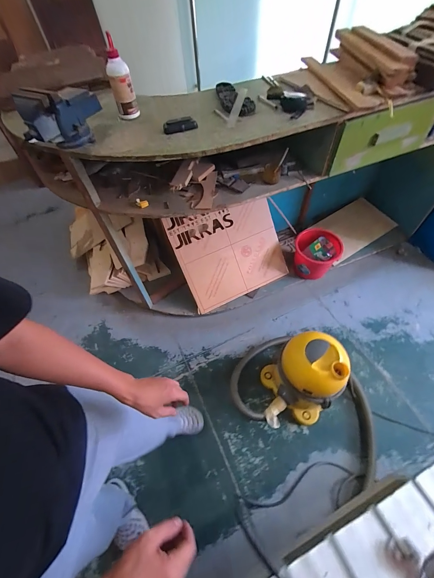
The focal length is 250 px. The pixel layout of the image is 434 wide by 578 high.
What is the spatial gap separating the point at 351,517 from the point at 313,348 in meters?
0.590

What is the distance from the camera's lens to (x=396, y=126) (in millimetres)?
915

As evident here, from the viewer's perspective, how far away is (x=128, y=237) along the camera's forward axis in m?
1.675

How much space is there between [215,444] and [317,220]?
5.390 feet

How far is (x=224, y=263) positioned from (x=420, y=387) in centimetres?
119.3

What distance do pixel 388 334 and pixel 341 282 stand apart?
0.407 m

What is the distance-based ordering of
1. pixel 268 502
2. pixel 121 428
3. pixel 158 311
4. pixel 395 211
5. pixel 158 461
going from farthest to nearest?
pixel 395 211 → pixel 158 311 → pixel 158 461 → pixel 268 502 → pixel 121 428

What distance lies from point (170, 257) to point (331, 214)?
1.246m

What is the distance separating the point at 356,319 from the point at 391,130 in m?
0.999

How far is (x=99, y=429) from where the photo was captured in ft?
1.845

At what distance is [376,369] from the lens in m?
1.366

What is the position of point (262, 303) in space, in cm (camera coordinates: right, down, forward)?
(27.9, 8.7, 158.7)

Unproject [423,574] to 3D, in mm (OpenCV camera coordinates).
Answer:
(348, 480, 447)

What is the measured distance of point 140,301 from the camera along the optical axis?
1622 mm

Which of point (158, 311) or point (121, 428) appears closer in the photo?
point (121, 428)

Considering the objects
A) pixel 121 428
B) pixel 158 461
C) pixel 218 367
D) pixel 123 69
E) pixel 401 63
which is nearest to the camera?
pixel 121 428

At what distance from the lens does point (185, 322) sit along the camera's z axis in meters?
1.567

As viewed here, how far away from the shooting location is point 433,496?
20.05 inches

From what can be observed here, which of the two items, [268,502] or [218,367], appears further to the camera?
[218,367]

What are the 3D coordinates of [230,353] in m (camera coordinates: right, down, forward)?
(0.073, 0.368, 1.460)

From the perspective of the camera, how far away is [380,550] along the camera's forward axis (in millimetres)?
471

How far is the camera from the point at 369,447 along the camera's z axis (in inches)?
46.56

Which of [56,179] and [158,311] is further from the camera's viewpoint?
[158,311]
